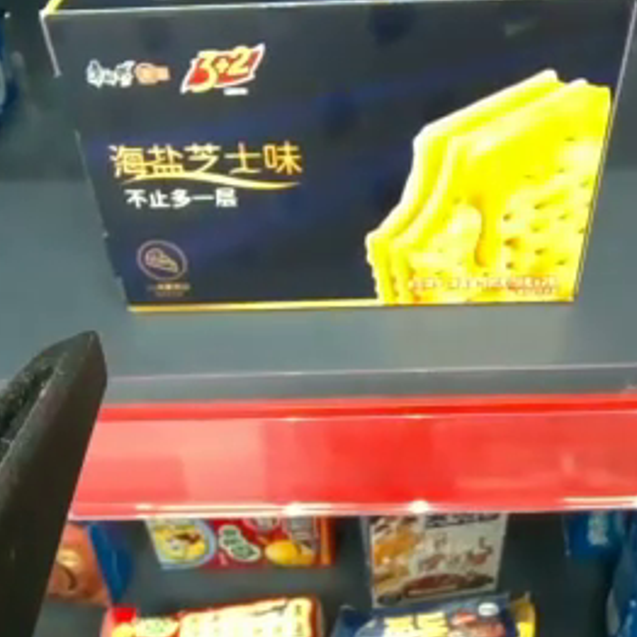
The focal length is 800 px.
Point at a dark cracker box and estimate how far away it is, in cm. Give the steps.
Location: (363, 142)
Opposite edges: (79, 136), (609, 136)
Apparent span = 609 - 79 = 530 px
Real span ≈ 15.7 cm
Distance from the camera = focal length × real span / apparent span = 800 × 15.7 / 530 = 23.7 cm
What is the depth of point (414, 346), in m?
0.262
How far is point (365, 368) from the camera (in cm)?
25.5
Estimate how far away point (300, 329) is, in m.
0.270
